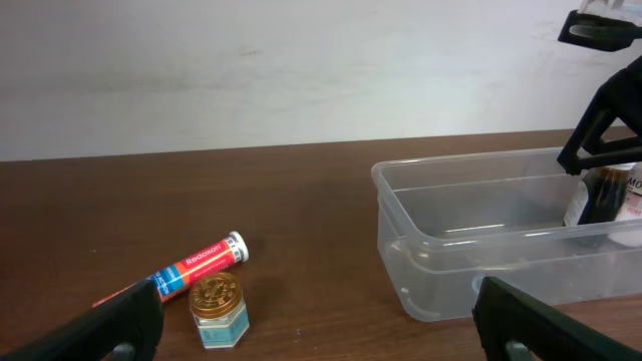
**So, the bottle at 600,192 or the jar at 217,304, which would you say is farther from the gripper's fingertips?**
the bottle

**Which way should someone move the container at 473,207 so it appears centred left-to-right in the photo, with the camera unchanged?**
left

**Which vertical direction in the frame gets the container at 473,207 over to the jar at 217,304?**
down

